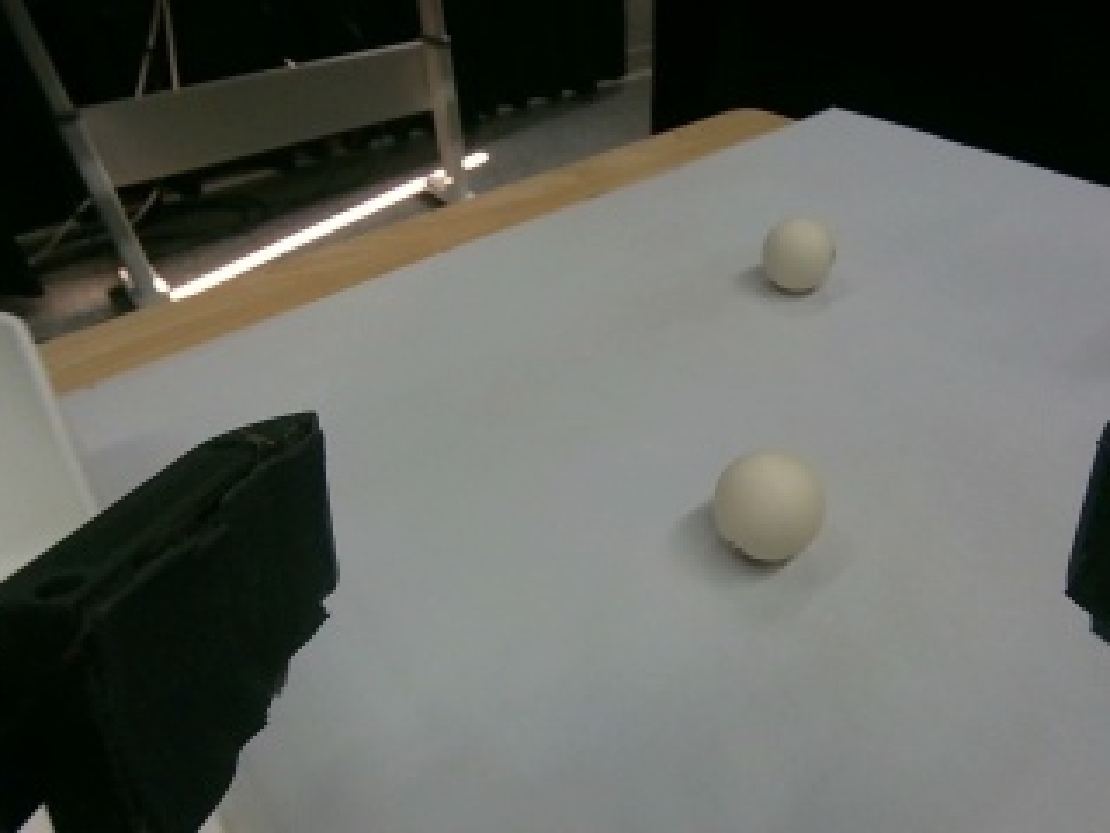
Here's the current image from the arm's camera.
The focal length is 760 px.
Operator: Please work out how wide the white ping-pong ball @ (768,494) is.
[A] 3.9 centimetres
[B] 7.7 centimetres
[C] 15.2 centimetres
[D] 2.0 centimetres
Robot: [A]
